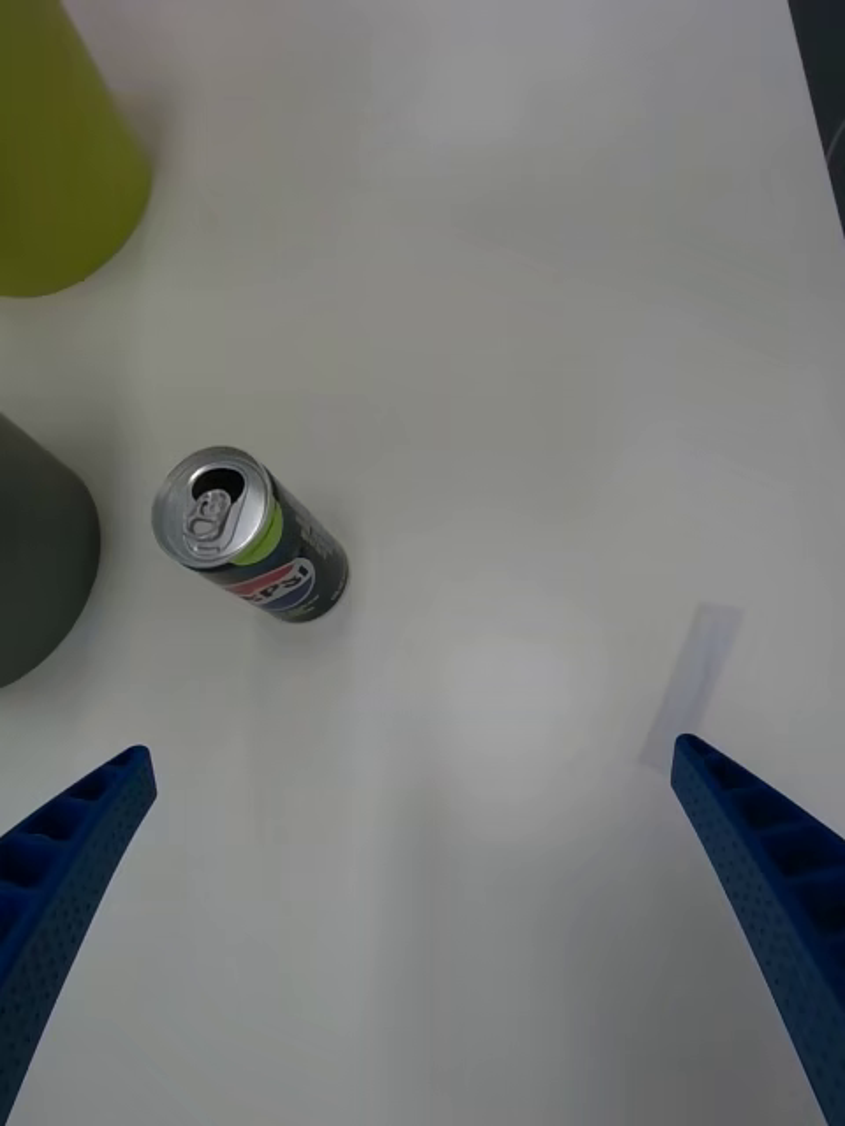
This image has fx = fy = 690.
What's the minimum gripper opening that fits around the can near (227, 518) in mm? Answer: Approximately 48mm
